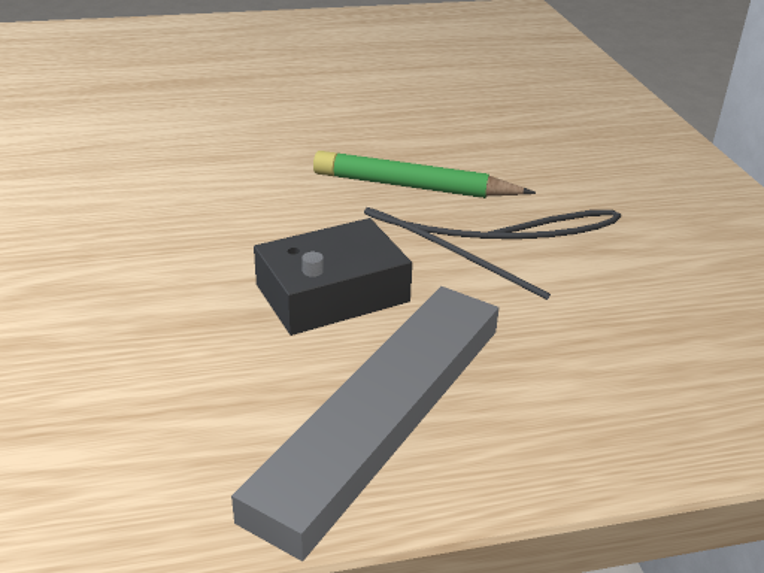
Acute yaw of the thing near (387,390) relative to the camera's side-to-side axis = 58°
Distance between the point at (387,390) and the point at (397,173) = 19cm
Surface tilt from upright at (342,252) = 90°
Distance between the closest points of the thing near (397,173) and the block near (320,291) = 7cm
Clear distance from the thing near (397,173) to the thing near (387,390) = 11cm
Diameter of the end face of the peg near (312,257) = 1cm
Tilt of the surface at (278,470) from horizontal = 0°
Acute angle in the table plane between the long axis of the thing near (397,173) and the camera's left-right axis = 14°
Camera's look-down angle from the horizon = 35°
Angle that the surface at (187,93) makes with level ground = 0°
